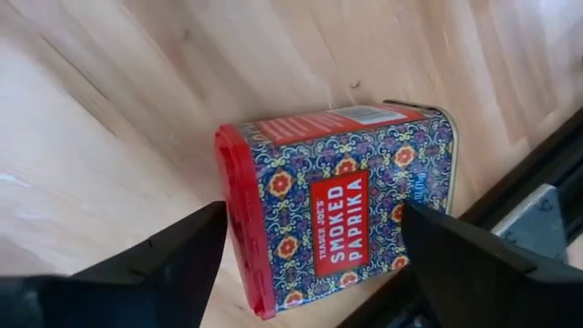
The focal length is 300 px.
Where's the red patterned smoked paprika tin at (342, 205) relative to you, gripper frame, all three ways (inches)? Number only. Positive means right and up and forward.
Answer:
+0.2, +0.4, -0.4
